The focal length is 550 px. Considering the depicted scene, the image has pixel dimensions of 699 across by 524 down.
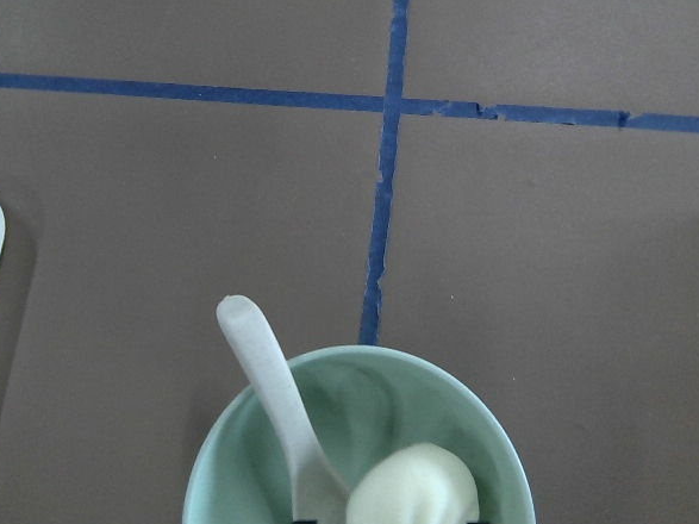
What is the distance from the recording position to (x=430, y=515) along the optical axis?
0.187 metres

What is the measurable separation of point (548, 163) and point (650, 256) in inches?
2.81

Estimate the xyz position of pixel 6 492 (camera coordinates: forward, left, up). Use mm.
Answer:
(282, 176, -118)

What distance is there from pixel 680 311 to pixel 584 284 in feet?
0.159

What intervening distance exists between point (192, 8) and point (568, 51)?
0.229m

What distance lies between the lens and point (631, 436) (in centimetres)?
26.8

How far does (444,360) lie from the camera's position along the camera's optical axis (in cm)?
28.2

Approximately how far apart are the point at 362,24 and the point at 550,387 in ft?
0.761

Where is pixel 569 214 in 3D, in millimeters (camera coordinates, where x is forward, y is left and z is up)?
(295, -118, 25)

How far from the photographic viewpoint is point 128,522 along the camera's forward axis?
0.275 metres

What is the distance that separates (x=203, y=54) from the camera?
1.091 feet

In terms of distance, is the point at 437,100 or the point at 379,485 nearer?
the point at 379,485

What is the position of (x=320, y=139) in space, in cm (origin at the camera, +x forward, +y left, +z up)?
(31.5, 1.6, 7.0)

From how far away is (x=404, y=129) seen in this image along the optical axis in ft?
1.026

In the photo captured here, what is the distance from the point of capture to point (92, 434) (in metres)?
0.286

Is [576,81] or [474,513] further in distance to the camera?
[576,81]

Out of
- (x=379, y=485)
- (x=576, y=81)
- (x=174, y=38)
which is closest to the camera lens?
(x=379, y=485)

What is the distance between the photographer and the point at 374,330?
288mm

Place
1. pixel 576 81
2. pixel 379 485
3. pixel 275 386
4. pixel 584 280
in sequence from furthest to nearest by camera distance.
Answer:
1. pixel 576 81
2. pixel 584 280
3. pixel 275 386
4. pixel 379 485

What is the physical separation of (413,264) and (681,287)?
13.7 centimetres

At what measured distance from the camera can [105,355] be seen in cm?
29.4

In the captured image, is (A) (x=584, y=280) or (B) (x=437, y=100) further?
(B) (x=437, y=100)

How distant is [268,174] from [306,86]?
0.193 ft
